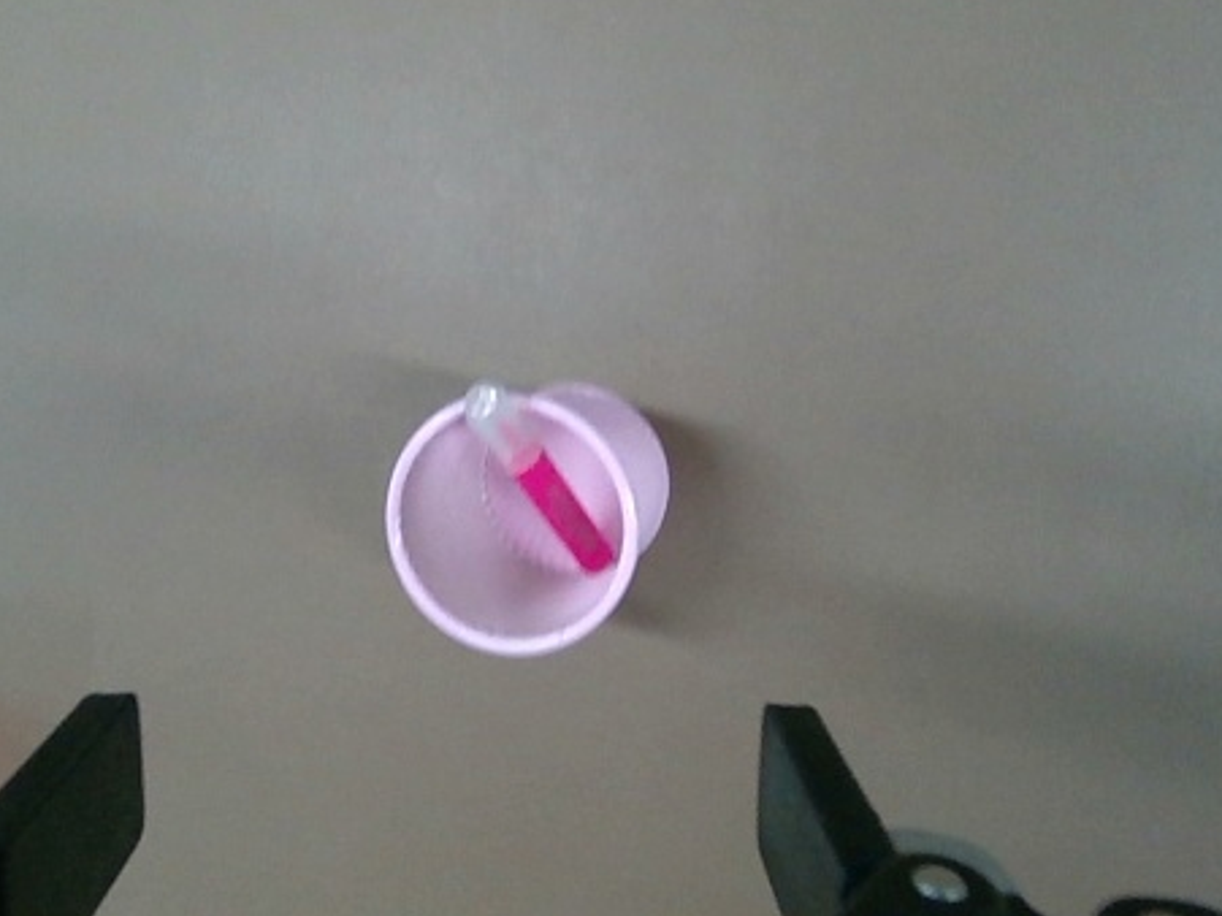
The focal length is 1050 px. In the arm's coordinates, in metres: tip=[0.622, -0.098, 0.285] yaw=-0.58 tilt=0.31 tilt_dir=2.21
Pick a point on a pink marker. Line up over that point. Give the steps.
Pink marker: at (494, 410)
Spot straight below the gripper: (696, 524)
Offset right in the picture ≈ -0.049 m
Offset up in the picture ≈ 0.051 m
Picture right, in the arm's axes = (cos(yaw), sin(yaw)) = (cos(-0.58), sin(-0.58)) = (0.836, -0.548)
Picture up, in the arm's axes = (-sin(yaw), cos(yaw)) = (0.548, 0.836)
Move = offset right * picture right + offset up * picture up = -0.049 * (0.836, -0.548) + 0.051 * (0.548, 0.836) = (-0.013, 0.069) m
Goal = tip + move = (0.622, -0.098) + (-0.013, 0.069) = (0.609, -0.029) m
Distance to move = sqrt((-0.013)^2 + 0.069^2) = 0.070 m
Lined up before moving (within 0.02 m)? 0.070 >= 0.02, so no
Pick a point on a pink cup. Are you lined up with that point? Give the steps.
Pink cup: at (483, 565)
Spot straight below the gripper: (696, 524)
Offset right in the picture ≈ -0.080 m
Offset up in the picture ≈ -0.013 m
Picture right, in the arm's axes = (cos(yaw), sin(yaw)) = (cos(-0.58), sin(-0.58)) = (0.836, -0.548)
Picture up, in the arm's axes = (-sin(yaw), cos(yaw)) = (0.548, 0.836)
Move = offset right * picture right + offset up * picture up = -0.080 * (0.836, -0.548) + (-0.013) * (0.548, 0.836) = (-0.074, 0.033) m
Goal = tip + move = (0.622, -0.098) + (-0.074, 0.033) = (0.548, -0.065) m
Distance to move = sqrt((-0.074)^2 + 0.033^2) = 0.081 m
Lined up (within 0.02 m)? 0.081 >= 0.02, so no
